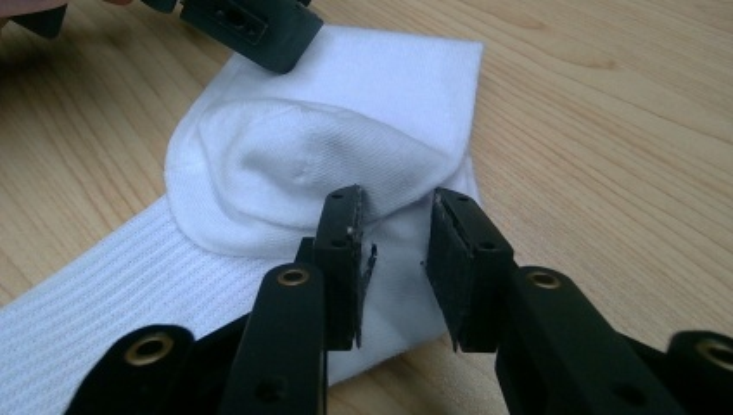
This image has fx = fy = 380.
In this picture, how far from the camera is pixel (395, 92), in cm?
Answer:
11.1 cm
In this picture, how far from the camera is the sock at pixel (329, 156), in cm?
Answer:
9.0 cm
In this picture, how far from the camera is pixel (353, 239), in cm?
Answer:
7.1 cm
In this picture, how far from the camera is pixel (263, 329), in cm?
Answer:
5.5 cm
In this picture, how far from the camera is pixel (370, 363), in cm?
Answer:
9.8 cm
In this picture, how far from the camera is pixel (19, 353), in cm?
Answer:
10.1 cm
